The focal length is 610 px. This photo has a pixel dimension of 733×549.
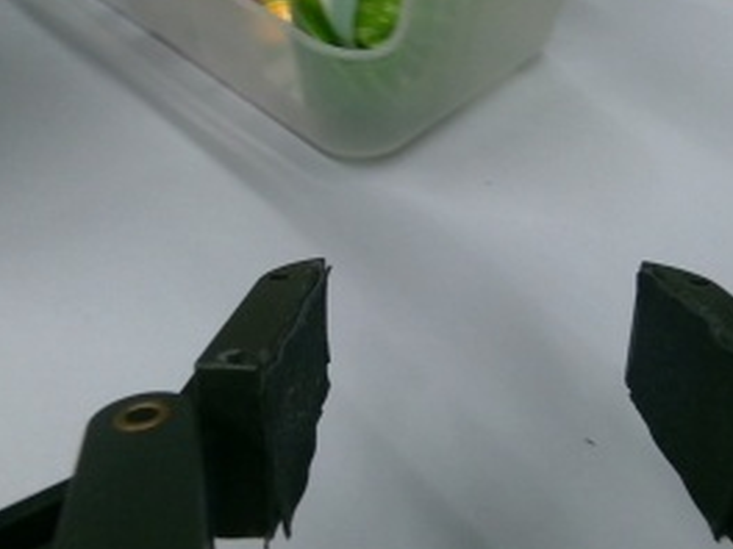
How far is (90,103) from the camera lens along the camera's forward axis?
0.788 feet

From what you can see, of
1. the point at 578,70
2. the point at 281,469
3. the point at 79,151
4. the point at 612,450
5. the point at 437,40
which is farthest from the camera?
the point at 578,70

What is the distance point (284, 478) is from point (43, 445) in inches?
4.21

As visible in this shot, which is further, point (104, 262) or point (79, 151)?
point (79, 151)

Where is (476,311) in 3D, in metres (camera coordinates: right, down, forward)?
(0.034, 0.011, 0.182)

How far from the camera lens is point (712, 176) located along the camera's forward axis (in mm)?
223

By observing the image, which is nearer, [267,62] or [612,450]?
[612,450]

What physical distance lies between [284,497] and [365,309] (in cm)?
10.6

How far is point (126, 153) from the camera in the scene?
22.3 cm

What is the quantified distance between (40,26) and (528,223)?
22.7 centimetres

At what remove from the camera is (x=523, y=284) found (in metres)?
0.188

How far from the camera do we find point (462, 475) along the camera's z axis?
151mm

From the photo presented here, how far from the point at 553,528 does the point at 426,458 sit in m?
0.035

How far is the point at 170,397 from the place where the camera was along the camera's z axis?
0.073 meters

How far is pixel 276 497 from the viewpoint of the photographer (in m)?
0.076

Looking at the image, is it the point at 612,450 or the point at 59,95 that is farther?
the point at 59,95

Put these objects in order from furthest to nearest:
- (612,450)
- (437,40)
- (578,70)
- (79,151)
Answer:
(578,70) > (79,151) > (437,40) > (612,450)

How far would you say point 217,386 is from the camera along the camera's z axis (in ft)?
0.234

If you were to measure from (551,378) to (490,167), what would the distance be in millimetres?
88

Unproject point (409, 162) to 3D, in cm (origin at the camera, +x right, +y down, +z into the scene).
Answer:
(1.6, -4.2, 22.3)

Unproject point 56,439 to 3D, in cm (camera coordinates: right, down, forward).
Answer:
(-7.7, 4.1, 15.9)

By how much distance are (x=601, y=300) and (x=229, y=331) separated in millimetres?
139

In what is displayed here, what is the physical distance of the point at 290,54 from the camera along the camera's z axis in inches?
7.57
